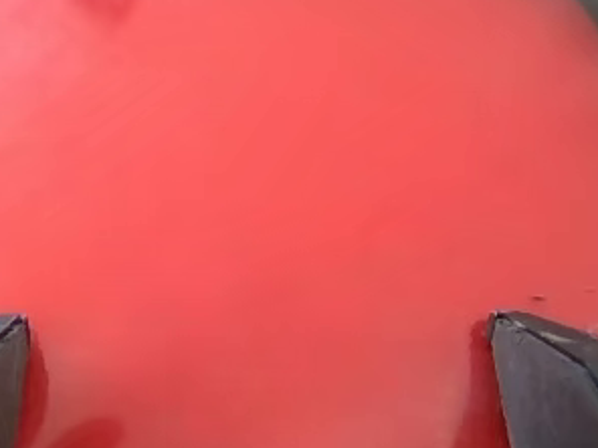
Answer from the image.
Estimate the camera's range to the surface at x=45, y=374.
A) 12.0 centimeters
B) 23.8 centimeters
A) 12.0 centimeters

what is distance of the surface at x=590, y=420 to the camera
A) 5.3 centimeters
B) 9.3 centimeters
B) 9.3 centimeters

Find the distance between the surface at x=209, y=31 and the camera.
A) 7.5 centimeters
B) 28.7 centimeters
C) 14.6 centimeters
C) 14.6 centimeters

Tell me: the surface at x=435, y=408 or the surface at x=562, y=350, which is nearer the camera?
A) the surface at x=435, y=408
B) the surface at x=562, y=350
B) the surface at x=562, y=350

Compute the norm of the vector from the surface at x=45, y=374 to the surface at x=342, y=331.
A) 4.7 centimeters
B) 3.0 centimeters
C) 7.4 centimeters
A) 4.7 centimeters

Measure the surface at x=534, y=275 to the surface at x=435, y=408, straight line.
2.8 centimeters

